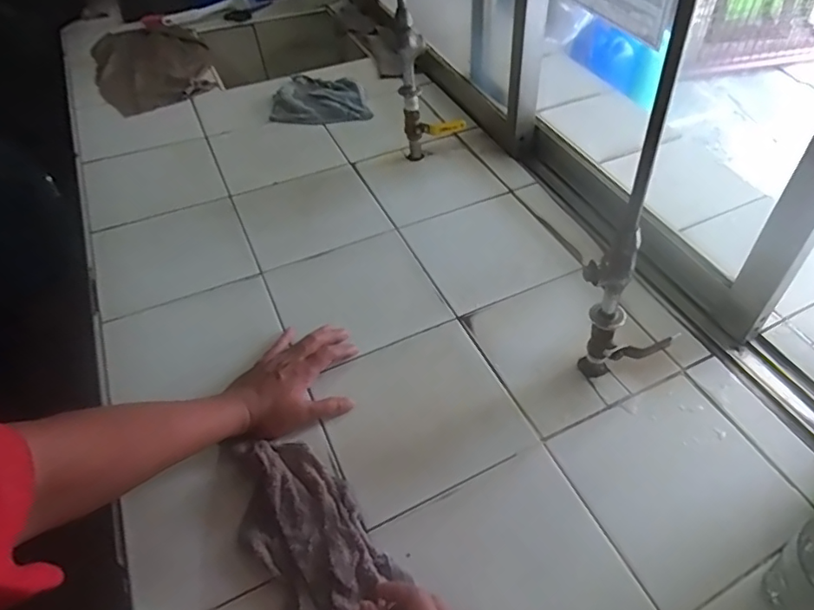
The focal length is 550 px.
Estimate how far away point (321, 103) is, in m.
1.055
